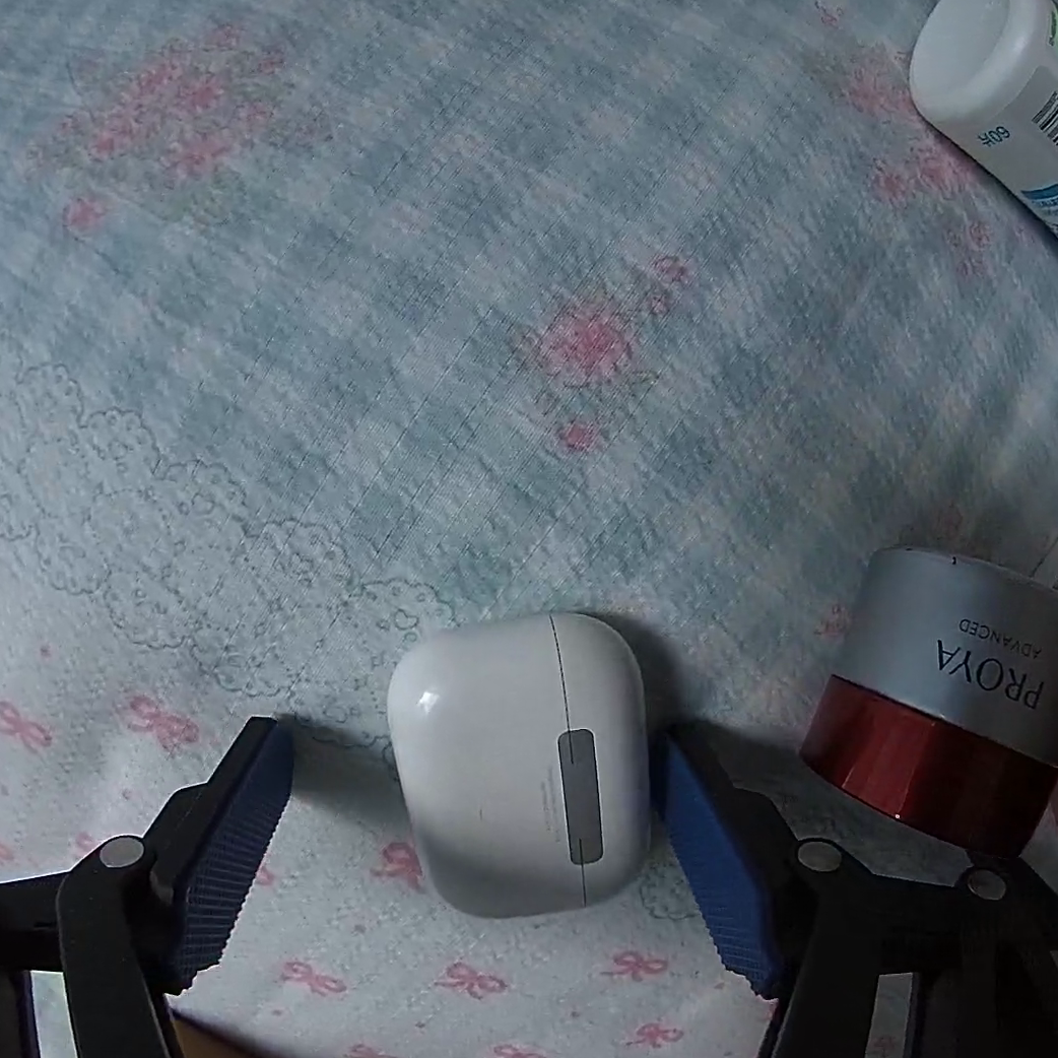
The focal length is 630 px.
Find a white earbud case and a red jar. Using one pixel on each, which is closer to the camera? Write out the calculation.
White earbud case: pixel (520, 762), depth ≈ 9.6 cm
Red jar: pixel (951, 701), depth ≈ 7.2 cm
Comparison: 7.2 < 9.6
Answer: red jar
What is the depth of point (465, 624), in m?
0.107
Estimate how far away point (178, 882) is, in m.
0.066
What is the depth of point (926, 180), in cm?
8.6
